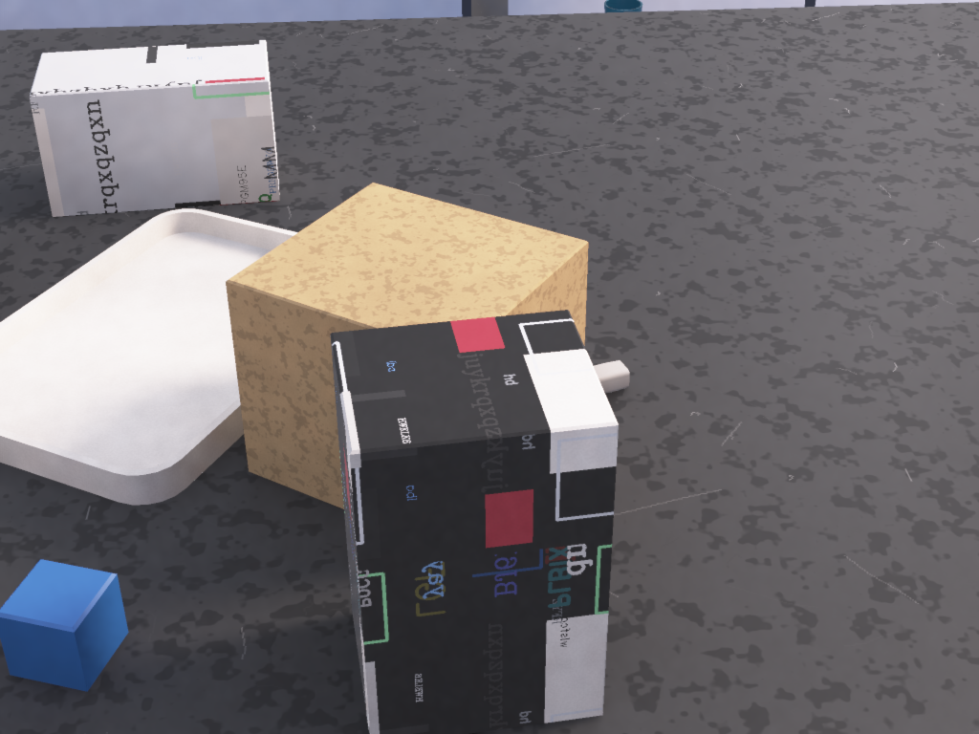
Which of the cube located at column 62, row 624 and the spot at column 318, row 263 is at the front, depth-wise? Return JSON.
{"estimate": "cube located at column 62, row 624"}

Estimate depth: the box located at column 476, row 521. I need it in cm. Return JSON.
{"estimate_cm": 42}

Is the tray located at column 131, row 361 more remote from the camera than the spot at column 403, row 244? Return JSON.
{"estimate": true}

Need depth of the spot at column 653, row 9 from the camera. I need it in cm. Return JSON.
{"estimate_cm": 315}

At what distance from the camera does the spot at column 251, row 351 appear? I need it in cm. Return JSON.
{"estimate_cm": 55}

Is the separation between the spot at column 606, row 483 and the camera under 33 centimetres? Return JSON.
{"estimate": false}

Estimate how far from the lens the spot at column 379, row 277 is. I need it in cm. Return JSON.
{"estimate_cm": 54}

Can you measure the cube located at column 62, row 624 to the spot at column 403, row 244? I need it in cm. Return JSON.
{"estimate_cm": 19}

